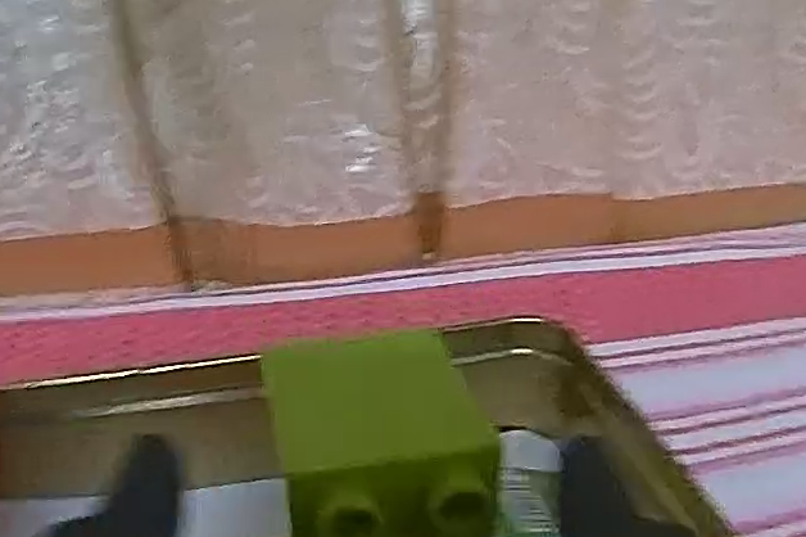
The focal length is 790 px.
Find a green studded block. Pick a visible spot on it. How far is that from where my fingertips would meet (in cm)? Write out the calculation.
Where the fingertips would meet: pixel (370, 463), depth ≈ 12.9 cm
Green studded block: pixel (383, 468), depth ≈ 9.5 cm
Forward = object depth − fingertip depth = 9.5 − 12.9 = -3.4 cm
Right of the fingertips ≈ 0.1 cm
Down from the fingertips ≈ -0.9 cm
Distance = √(forward² + right² + down²) = √((-3.4)² + 0.1² + (-0.9)²) = 3.5 cm
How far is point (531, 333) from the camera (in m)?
0.22
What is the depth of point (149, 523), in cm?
9.1
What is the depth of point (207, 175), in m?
0.34
